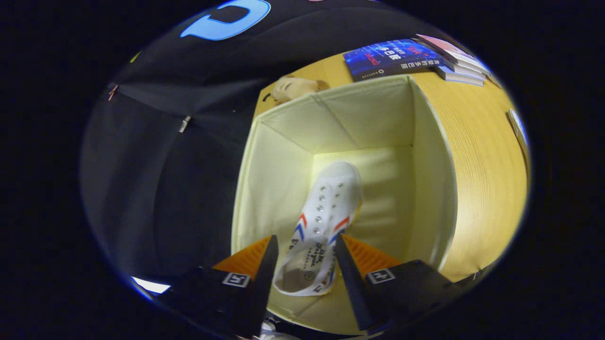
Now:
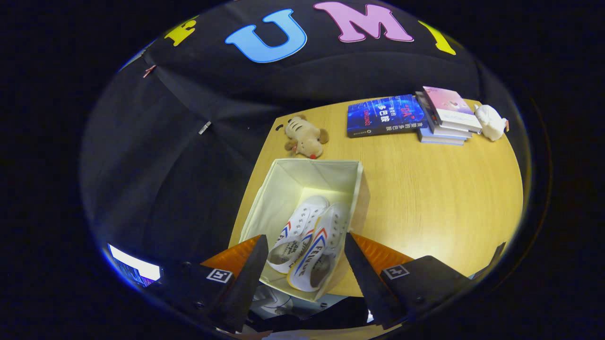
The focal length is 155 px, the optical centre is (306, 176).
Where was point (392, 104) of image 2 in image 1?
[394, 45]
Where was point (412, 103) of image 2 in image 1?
[415, 44]
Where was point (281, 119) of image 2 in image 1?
[267, 89]
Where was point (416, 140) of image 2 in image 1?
[439, 79]
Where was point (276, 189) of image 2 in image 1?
[272, 164]
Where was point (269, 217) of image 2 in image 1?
[271, 211]
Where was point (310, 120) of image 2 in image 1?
[300, 76]
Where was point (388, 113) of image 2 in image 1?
[396, 52]
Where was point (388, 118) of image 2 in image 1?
[399, 56]
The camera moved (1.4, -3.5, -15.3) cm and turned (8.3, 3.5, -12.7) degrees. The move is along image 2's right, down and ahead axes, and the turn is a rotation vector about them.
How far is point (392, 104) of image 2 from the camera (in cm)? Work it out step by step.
In image 1: (394, 45)
Lens distortion: too large to triangulate
Depth by eye ≈ 42.9 cm
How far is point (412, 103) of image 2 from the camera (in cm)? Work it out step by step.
In image 1: (415, 44)
Lens distortion: too large to triangulate
Depth by eye ≈ 38.0 cm
